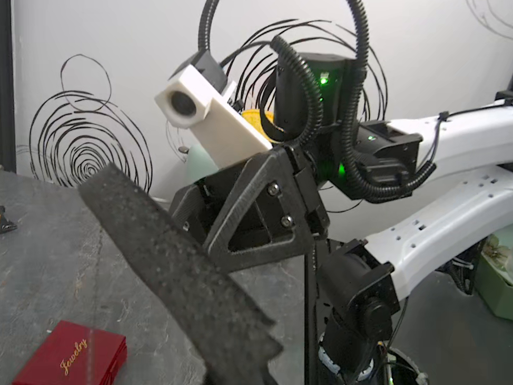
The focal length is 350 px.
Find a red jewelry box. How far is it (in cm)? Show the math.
Position in the image: (77, 348)
Edges: (32, 357), (114, 379)
Apparent span = sqrt((114 - 32)**2 + (379 - 357)**2) = 85 px
Physical span ~ 9.3 cm
Depth = focal length * physical span / apparent span = 350 * 9.3 / 85 = 38.3 cm
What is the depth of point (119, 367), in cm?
41.1
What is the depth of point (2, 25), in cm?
74.8
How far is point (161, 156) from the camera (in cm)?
78.5
